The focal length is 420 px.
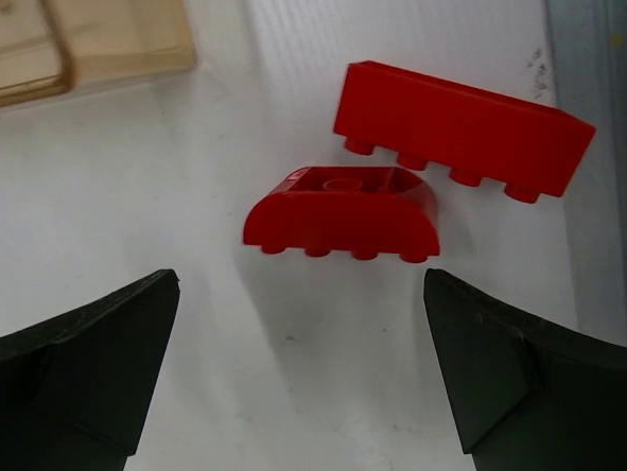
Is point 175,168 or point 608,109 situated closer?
point 608,109

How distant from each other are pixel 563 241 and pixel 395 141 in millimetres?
75

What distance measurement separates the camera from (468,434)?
110 mm

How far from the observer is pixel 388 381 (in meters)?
0.184

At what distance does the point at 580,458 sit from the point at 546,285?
0.301 ft

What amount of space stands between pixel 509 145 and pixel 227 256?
11.9 cm

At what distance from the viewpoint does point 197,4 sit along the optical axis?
0.141 metres

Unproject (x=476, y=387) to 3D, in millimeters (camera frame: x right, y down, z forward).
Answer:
(41, 38, 104)

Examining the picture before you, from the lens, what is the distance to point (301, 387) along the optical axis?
199 millimetres

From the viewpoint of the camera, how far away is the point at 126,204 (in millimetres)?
183

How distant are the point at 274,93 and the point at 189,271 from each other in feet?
0.293

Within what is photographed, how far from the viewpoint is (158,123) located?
0.163m

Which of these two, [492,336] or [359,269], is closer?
[492,336]

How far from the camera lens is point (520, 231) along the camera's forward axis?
14.3cm

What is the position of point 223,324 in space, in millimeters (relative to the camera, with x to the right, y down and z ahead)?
(-43, 42, 196)

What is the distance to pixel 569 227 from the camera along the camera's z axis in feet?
0.504

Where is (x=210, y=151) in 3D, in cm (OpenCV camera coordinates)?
(-4.0, -3.3, 16.2)

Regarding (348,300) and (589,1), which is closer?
(589,1)

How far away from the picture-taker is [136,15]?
5.83 inches

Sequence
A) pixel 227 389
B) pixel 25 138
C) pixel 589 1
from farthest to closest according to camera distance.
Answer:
pixel 227 389
pixel 25 138
pixel 589 1

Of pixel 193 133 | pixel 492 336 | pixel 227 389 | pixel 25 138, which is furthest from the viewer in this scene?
pixel 227 389

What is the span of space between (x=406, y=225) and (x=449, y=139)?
27 mm

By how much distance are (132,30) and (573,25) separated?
0.150m
